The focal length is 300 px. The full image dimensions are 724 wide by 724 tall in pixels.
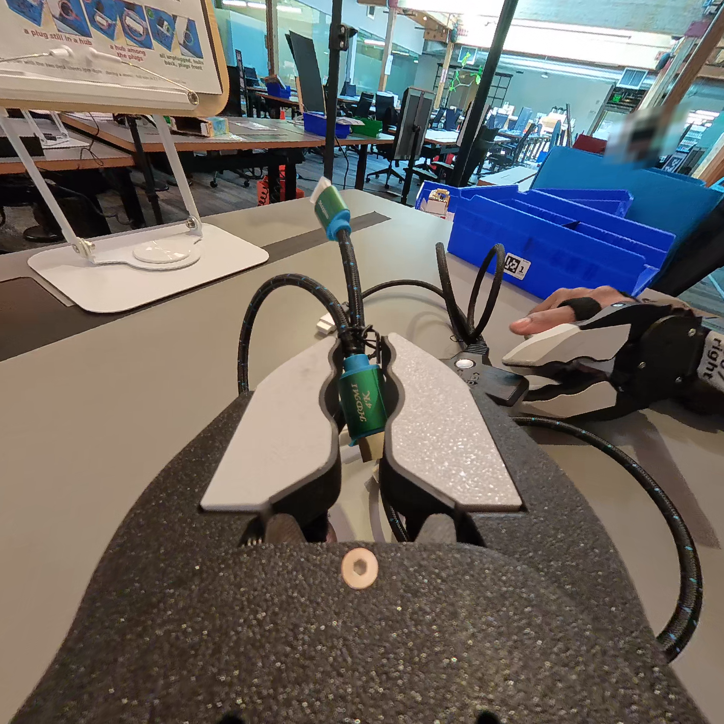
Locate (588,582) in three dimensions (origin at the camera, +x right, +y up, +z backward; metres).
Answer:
(0.038, -0.037, -0.051)

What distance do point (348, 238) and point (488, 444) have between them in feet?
0.40

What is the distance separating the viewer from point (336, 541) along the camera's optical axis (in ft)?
0.59

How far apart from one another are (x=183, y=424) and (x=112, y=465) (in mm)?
45

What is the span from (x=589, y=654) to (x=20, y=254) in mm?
544

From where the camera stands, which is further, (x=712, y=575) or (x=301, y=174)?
(x=301, y=174)

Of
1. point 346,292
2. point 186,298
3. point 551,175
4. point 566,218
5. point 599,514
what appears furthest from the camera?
point 551,175

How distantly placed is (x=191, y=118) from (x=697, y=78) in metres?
6.74

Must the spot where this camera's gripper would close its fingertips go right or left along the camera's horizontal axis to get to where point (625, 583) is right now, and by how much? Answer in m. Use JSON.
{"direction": "right", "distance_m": 0.045}

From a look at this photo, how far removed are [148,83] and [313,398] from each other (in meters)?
0.45

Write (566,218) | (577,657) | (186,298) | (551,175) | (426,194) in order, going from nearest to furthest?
(577,657)
(186,298)
(566,218)
(551,175)
(426,194)

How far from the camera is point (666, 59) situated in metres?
4.51

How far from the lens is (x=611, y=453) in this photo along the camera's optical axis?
18.2cm

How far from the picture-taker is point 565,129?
15.457ft

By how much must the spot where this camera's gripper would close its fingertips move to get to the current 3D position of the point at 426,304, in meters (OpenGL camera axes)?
(0.088, 0.067, -0.264)

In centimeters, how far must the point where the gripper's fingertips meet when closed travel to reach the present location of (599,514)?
22.3

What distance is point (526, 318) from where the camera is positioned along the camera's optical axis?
0.26 m

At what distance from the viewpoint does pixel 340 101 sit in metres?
5.00

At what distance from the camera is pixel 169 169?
4.597 feet

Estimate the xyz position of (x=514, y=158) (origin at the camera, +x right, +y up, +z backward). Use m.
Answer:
(2.449, 3.252, -4.864)

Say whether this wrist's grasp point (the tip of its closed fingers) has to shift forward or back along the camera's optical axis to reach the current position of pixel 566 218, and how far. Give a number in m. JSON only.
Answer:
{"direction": "forward", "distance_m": 0.420}

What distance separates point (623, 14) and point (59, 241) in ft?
23.75

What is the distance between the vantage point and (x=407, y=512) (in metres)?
0.07

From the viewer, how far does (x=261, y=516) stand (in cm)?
6.2

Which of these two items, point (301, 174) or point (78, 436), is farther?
point (301, 174)

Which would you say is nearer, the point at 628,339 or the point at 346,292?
the point at 628,339

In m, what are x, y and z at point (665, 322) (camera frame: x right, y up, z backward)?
(0.224, 0.029, -0.224)
